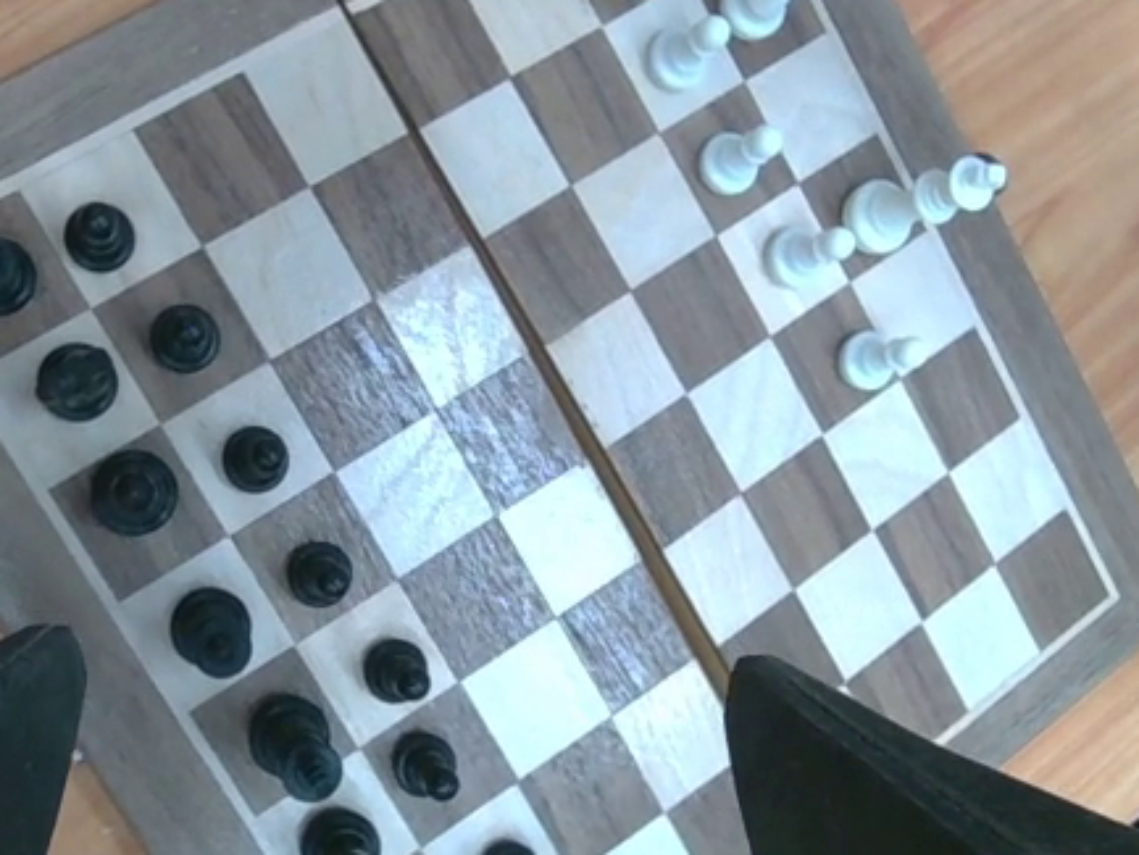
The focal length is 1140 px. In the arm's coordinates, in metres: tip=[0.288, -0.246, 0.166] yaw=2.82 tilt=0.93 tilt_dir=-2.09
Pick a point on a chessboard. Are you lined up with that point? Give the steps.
Chessboard: pixel (324, 348)
Where the gripper would land if it went straight down: (276, 614)
Gap right in the picture: about 0.009 m
Gap up in the picture: about 0.064 m
Picture right, in the arm's axes = (cos(yaw), sin(yaw)) = (cos(2.82), sin(2.82)) = (-0.949, 0.316)
Picture up, in the arm's axes = (-sin(yaw), cos(yaw)) = (-0.316, -0.949)
Move = gap right * picture right + gap up * picture up = 0.009 * (-0.949, 0.316) + 0.064 * (-0.316, -0.949) = (-0.029, -0.058) m
Target = tip + move = (0.288, -0.246) + (-0.029, -0.058) = (0.259, -0.304) m
Length of the move = sqrt((-0.029)^2 + (-0.058)^2) = 0.065 m
Lined up (within 0.02 m)? 0.065 >= 0.02, so no
